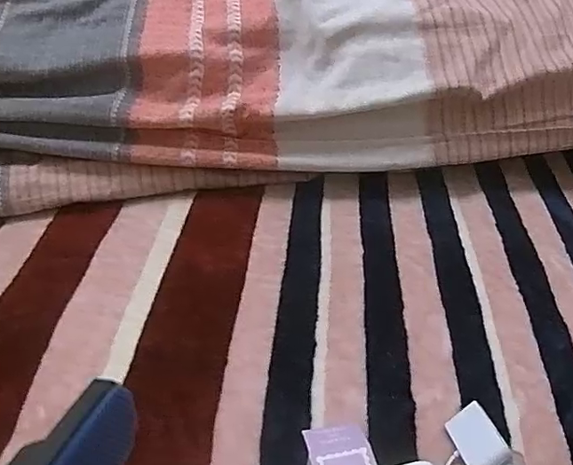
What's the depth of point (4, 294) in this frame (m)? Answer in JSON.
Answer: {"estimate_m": 0.46}
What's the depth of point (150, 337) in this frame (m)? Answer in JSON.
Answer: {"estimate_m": 0.42}
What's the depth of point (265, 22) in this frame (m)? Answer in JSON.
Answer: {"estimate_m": 0.57}
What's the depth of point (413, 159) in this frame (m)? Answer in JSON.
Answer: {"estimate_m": 0.57}
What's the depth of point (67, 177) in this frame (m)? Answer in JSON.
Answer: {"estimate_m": 0.56}
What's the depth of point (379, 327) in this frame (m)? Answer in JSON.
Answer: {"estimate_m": 0.43}
